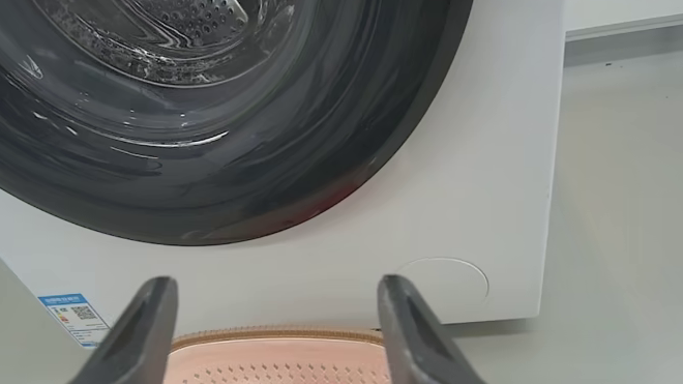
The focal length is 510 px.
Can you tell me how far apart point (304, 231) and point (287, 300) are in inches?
4.31

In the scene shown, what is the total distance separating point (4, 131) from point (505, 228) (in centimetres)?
48.0

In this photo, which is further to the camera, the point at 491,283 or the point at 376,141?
the point at 491,283

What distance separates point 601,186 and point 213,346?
62.8cm

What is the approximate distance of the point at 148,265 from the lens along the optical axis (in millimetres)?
553

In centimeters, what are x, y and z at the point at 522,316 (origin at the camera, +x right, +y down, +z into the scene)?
(20.5, 14.2, 58.6)

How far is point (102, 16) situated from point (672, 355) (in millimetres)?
662

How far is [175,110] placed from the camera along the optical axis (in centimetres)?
47.0

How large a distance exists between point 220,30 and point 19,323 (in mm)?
660

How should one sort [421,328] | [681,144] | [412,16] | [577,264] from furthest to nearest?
[681,144], [577,264], [412,16], [421,328]

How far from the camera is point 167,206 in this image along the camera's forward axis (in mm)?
469

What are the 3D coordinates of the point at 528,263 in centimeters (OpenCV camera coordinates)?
(19.1, 7.4, 53.8)

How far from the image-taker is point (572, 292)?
0.65 meters

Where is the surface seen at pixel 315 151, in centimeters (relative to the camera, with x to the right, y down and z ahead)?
(-2.3, -3.2, 43.2)

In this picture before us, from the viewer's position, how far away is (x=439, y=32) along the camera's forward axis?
378 millimetres

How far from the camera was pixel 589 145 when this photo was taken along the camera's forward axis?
901mm

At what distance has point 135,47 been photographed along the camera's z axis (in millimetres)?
476

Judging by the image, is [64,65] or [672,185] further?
[672,185]

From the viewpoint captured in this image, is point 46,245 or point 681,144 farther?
point 681,144

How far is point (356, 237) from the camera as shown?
0.52 metres

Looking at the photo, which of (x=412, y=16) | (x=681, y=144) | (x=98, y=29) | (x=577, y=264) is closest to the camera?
(x=412, y=16)

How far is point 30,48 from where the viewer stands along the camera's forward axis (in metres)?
0.46

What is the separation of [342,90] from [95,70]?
23.9cm
